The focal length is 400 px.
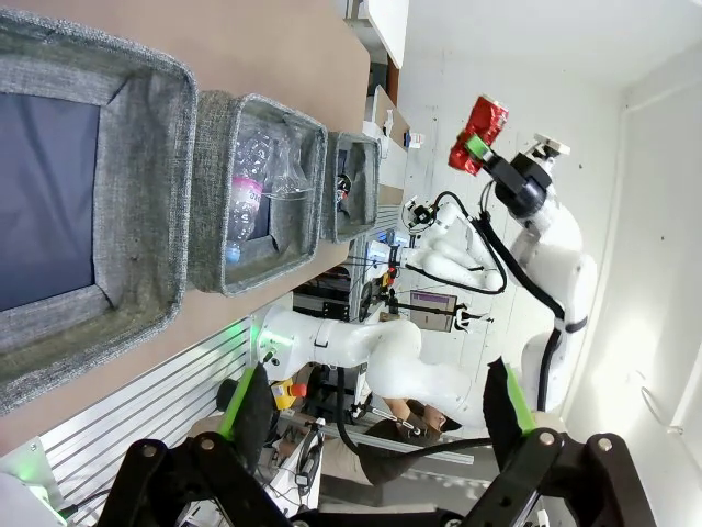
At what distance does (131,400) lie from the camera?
552mm

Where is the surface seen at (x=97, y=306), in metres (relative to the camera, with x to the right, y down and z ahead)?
(-0.235, 0.034, 0.310)

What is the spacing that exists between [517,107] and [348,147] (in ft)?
9.735

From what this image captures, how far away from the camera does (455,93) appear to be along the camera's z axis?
10.925 feet

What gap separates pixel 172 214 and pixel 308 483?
104.8 cm

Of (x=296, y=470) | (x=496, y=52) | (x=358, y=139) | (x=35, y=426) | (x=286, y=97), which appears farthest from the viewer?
(x=496, y=52)

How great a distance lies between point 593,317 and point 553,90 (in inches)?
83.50

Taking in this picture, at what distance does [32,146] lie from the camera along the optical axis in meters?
0.219

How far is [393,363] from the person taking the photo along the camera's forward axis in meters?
0.848

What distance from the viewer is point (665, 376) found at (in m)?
1.848

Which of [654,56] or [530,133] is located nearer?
[654,56]

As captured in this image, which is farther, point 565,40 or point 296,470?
point 565,40

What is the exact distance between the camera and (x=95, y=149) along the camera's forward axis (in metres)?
0.283

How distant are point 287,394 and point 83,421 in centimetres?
65.3

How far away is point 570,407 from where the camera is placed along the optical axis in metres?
3.274

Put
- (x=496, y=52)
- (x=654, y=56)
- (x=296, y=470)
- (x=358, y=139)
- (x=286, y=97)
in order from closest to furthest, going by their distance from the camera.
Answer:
(x=286, y=97) < (x=358, y=139) < (x=296, y=470) < (x=654, y=56) < (x=496, y=52)

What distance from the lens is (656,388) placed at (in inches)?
75.47

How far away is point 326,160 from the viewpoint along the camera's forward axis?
2.318 feet

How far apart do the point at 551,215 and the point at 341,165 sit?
49.3 cm

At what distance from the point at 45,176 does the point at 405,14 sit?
1.575m

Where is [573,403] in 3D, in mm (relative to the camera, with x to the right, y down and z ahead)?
(2092, 1280, 3262)

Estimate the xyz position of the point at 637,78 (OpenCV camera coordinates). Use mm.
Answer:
(2441, -1641, 2514)

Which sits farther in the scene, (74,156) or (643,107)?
(643,107)
